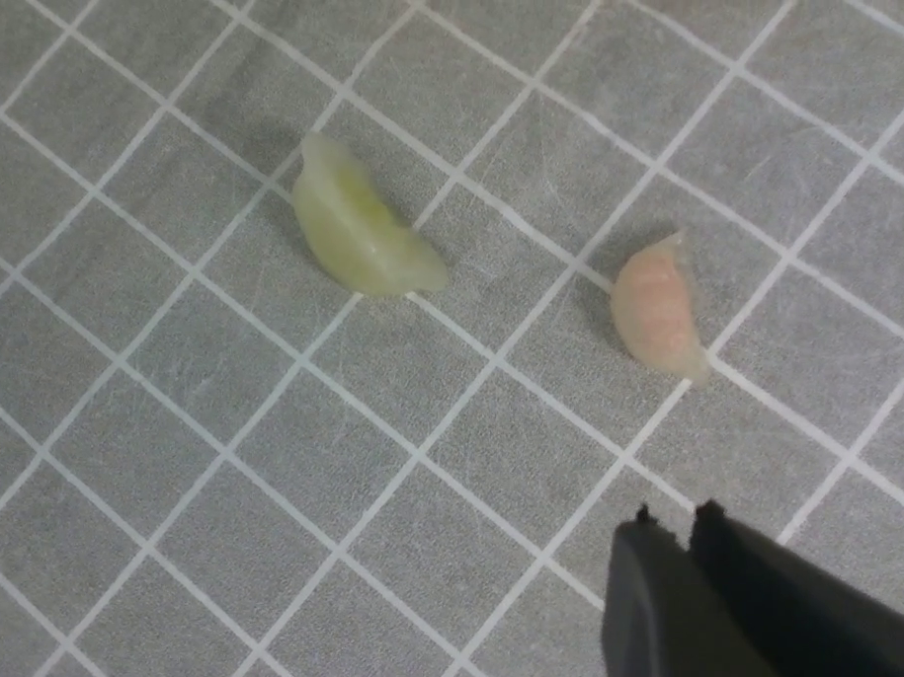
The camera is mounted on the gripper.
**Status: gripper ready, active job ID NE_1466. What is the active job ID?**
The active job ID is NE_1466.

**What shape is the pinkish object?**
It is a plump crescent with pointed ends.

**How long is the pinkish dumpling at pixel (654, 311) from one end to the other?**
38mm

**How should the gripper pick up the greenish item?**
Gently, across its middle, without squeezing hard.

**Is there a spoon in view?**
No, there is no spoon in view.

